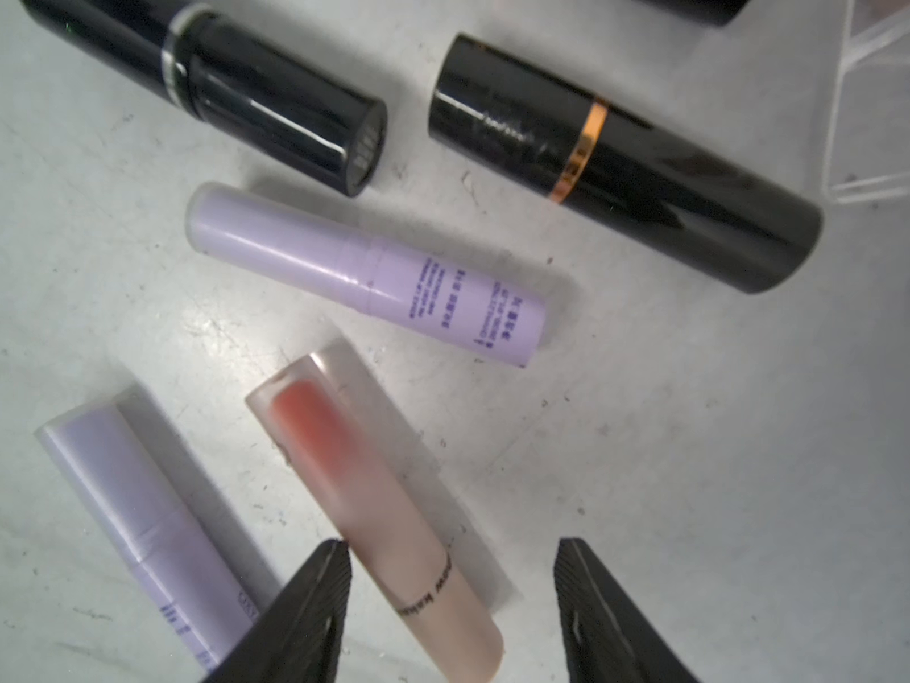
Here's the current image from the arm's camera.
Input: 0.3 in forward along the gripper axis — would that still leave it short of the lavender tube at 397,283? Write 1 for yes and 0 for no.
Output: 1
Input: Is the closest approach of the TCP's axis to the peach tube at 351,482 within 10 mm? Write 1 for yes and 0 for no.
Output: 0
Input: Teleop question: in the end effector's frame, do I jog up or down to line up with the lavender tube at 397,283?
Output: The gripper should go up.
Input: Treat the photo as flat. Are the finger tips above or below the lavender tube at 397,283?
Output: The finger tips appear below the lavender tube at 397,283 in the photo.
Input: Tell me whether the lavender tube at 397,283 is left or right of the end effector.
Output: Left, judging by the image.
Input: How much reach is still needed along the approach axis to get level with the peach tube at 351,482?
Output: 0.6 cm in the pointing direction.
